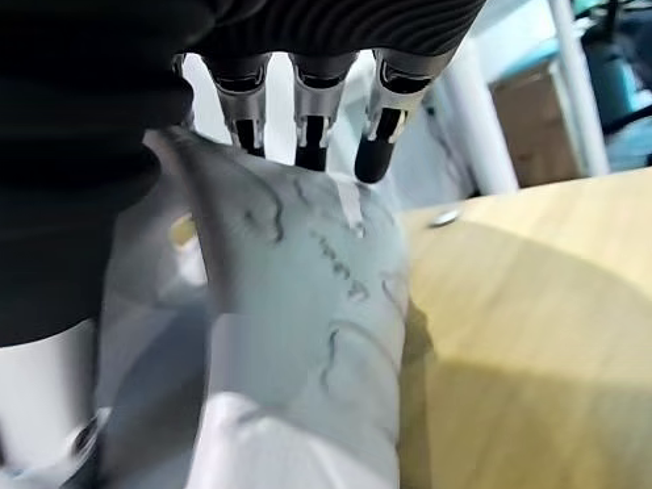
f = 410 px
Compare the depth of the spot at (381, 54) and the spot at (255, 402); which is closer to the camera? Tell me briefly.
The spot at (255, 402) is closer to the camera.
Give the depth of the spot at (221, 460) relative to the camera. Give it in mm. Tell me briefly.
It's roughly 71 mm from the lens.
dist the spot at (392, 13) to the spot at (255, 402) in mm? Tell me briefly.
The distance is about 77 mm.
